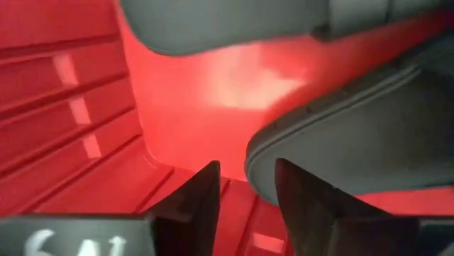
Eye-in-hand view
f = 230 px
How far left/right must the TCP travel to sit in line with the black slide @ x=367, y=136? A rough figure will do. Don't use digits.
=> Seven centimetres right.
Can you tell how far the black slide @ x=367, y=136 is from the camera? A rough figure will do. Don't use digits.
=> Thirteen centimetres.
